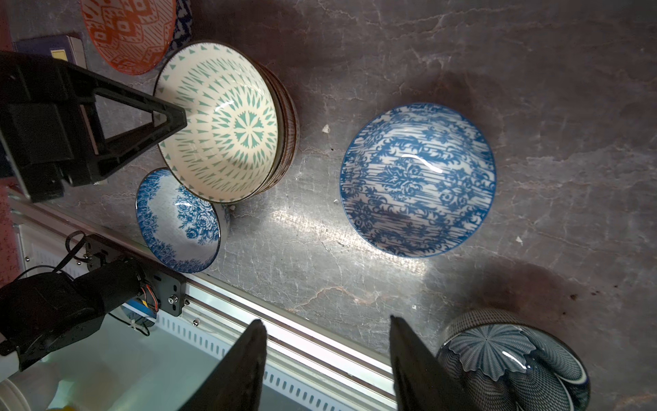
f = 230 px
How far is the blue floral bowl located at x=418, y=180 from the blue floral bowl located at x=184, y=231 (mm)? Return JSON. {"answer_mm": 300}
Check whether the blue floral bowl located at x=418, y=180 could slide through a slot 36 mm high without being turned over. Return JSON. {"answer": false}
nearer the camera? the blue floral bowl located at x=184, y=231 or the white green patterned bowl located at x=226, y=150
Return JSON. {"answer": "white green patterned bowl"}
